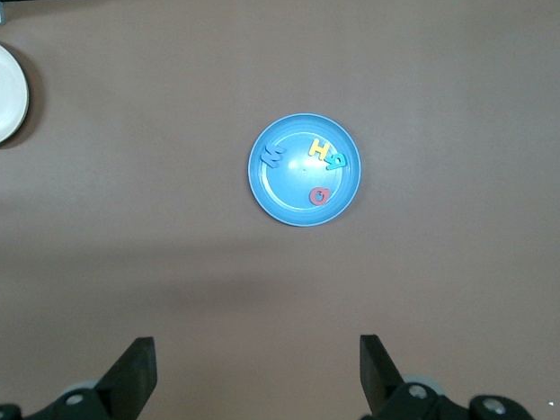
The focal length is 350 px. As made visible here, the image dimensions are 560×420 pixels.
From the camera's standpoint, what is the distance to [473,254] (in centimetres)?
63.1

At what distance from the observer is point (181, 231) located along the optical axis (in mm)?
651

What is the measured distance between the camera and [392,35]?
2.026 feet

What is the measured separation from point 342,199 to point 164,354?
1.481 ft

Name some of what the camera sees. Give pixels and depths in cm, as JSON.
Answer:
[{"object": "blue plate", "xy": [288, 189], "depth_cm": 63.5}]

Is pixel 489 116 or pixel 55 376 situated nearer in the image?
pixel 489 116

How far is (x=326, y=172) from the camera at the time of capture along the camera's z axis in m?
0.630

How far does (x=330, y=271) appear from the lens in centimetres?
64.3

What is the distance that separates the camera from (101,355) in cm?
67.1

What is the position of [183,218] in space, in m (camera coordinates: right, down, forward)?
(-0.179, 0.017, 0.650)

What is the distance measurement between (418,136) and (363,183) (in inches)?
5.11

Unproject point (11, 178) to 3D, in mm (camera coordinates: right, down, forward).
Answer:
(-512, -60, 658)

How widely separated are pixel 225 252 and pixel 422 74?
1.577 ft

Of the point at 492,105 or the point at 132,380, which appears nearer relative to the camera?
the point at 132,380

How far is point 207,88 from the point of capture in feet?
2.085

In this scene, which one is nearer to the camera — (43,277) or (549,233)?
(549,233)

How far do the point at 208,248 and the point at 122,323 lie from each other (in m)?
0.224

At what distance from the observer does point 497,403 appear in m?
0.094
